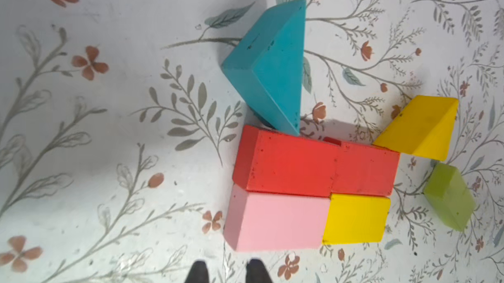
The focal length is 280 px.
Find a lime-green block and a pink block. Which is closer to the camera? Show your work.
Lime-green block: pixel (447, 194), depth ≈ 22.8 cm
Pink block: pixel (271, 221), depth ≈ 14.6 cm
Depths: 14.6 < 22.8
Answer: pink block
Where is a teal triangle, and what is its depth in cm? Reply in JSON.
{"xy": [263, 66], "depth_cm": 11.3}
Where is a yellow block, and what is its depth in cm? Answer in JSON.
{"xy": [417, 134], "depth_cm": 18.2}
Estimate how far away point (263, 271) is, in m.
0.09
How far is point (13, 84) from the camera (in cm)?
10.1
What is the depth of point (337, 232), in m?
0.17
